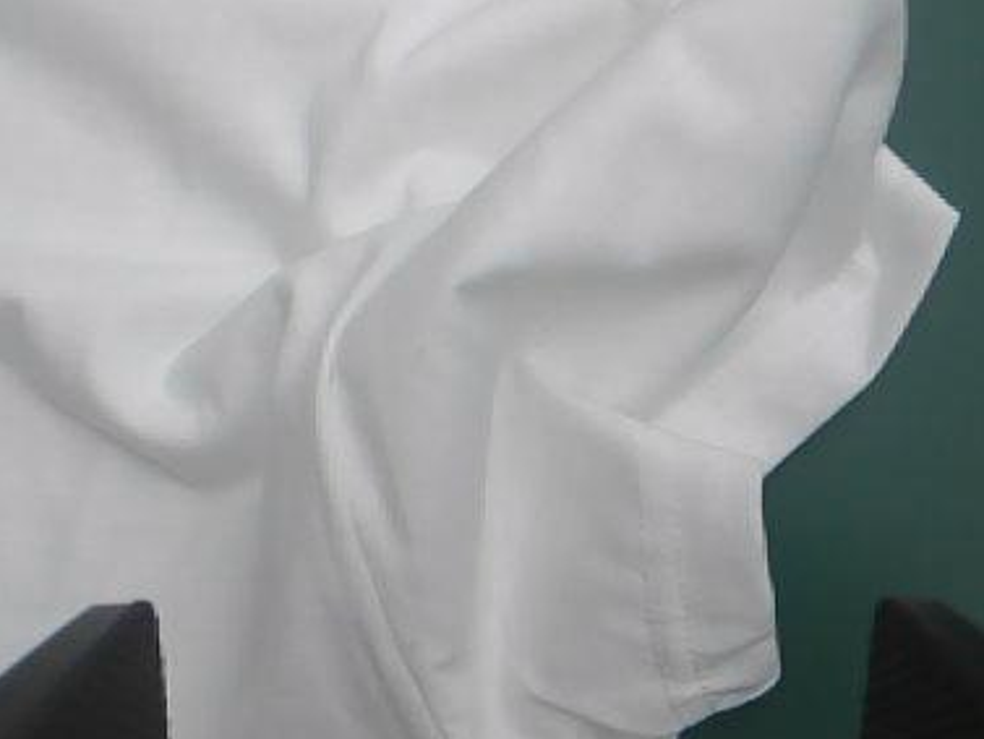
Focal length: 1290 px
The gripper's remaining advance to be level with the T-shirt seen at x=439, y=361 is 0.112 m.
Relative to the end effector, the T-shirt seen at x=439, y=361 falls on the left.
